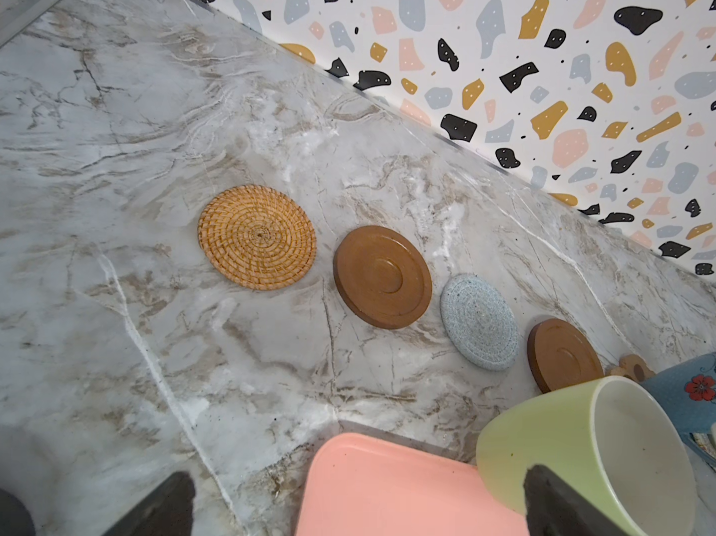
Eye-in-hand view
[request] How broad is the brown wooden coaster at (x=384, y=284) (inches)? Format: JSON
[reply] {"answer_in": 4.2}
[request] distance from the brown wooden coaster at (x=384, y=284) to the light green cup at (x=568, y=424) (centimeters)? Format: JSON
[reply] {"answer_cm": 19.8}
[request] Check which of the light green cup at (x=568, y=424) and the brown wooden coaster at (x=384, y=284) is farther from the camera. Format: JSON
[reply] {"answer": "brown wooden coaster"}
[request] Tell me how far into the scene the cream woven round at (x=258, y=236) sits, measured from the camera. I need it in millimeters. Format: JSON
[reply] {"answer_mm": 315}
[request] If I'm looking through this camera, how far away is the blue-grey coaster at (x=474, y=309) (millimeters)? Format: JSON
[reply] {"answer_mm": 384}
